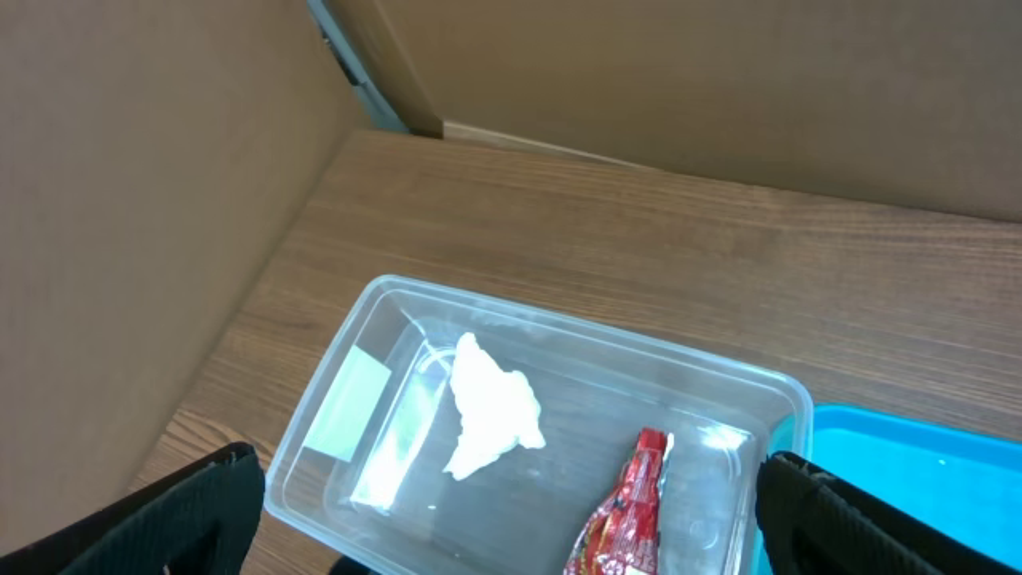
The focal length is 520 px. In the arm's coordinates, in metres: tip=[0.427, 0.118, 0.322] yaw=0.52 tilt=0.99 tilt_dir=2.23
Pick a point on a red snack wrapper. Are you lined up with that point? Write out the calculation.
Red snack wrapper: at (618, 537)
Where the gripper would land if lowered vertically: (601, 553)
Error right in the picture ≈ 0.012 m
Error up in the picture ≈ 0.009 m
Picture right, in the arm's axes = (cos(yaw), sin(yaw)) = (cos(0.52), sin(0.52)) = (0.868, 0.497)
Picture up, in the arm's axes = (-sin(yaw), cos(yaw)) = (-0.497, 0.868)
Move = error right × picture right + error up × picture up = 0.012 × (0.868, 0.497) + 0.009 × (-0.497, 0.868) = (0.006, 0.014) m
Target = tip + move = (0.427, 0.118) + (0.006, 0.014) = (0.433, 0.132) m
Length of the move = √(0.006² + 0.014²) = 0.015 m
Lined up (within 0.02 m)? 0.015 < 0.02, so yes
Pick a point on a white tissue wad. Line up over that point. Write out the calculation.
White tissue wad: at (495, 400)
Where the gripper would land if lowered vertically: (601, 553)
Error right in the picture ≈ -0.070 m
Error up in the picture ≈ 0.105 m
Picture right, in the arm's axes = (cos(yaw), sin(yaw)) = (cos(0.52), sin(0.52)) = (0.868, 0.497)
Picture up, in the arm's axes = (-sin(yaw), cos(yaw)) = (-0.497, 0.868)
Move = error right × picture right + error up × picture up = -0.070 × (0.868, 0.497) + 0.105 × (-0.497, 0.868) = (-0.113, 0.056) m
Target = tip + move = (0.427, 0.118) + (-0.113, 0.056) = (0.314, 0.174) m
Length of the move = √((-0.113)² + 0.056²) = 0.126 m
Lined up already (within 0.02 m)? 0.126 ≥ 0.02, so no
